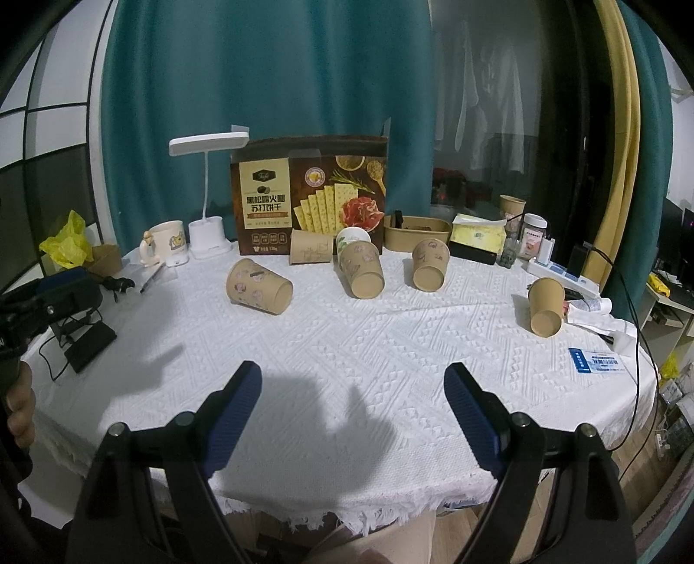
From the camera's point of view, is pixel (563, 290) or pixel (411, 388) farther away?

pixel (563, 290)

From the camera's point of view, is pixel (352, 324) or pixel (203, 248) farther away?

pixel (203, 248)

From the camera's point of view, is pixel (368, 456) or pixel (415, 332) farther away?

pixel (415, 332)

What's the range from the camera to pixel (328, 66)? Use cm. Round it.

approx. 47 cm

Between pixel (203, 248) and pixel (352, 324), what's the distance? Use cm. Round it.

approx. 45 cm

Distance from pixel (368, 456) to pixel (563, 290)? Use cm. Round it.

approx. 39 cm

